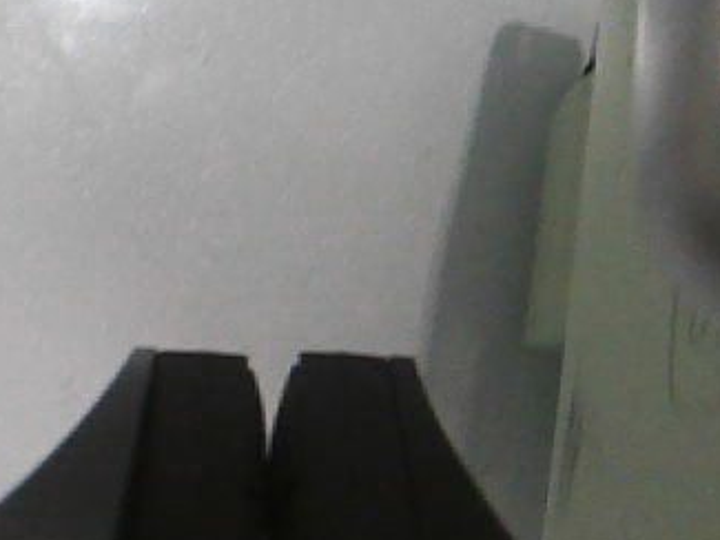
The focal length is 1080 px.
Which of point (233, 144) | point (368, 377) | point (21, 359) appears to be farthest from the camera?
point (233, 144)

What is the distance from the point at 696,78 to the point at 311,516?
0.073 m

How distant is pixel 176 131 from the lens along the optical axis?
1.113 ft

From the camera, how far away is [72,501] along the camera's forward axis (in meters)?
0.086

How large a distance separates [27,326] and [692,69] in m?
0.231

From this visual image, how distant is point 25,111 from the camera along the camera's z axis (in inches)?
12.78

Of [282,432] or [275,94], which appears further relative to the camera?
[275,94]

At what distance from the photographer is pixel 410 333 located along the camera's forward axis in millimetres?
352

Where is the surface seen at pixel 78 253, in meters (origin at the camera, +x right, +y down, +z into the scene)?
(-0.085, -0.005, 0.322)

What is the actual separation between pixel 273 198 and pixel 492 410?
0.320ft

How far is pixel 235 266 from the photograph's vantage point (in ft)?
1.107

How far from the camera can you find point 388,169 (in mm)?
361

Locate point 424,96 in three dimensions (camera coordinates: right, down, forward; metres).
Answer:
(0.022, -0.059, 0.371)

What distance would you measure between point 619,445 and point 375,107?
173 mm

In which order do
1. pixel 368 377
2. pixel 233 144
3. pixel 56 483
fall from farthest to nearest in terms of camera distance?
1. pixel 233 144
2. pixel 368 377
3. pixel 56 483

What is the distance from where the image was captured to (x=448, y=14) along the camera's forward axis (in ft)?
1.248

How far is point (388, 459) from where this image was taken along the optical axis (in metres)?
0.099

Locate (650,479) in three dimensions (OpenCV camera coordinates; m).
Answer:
(0.053, 0.038, 0.209)

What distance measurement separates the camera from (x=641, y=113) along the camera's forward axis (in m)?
0.137

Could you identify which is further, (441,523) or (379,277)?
(379,277)

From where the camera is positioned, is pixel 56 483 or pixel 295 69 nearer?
pixel 56 483

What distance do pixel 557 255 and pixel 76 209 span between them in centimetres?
15.0
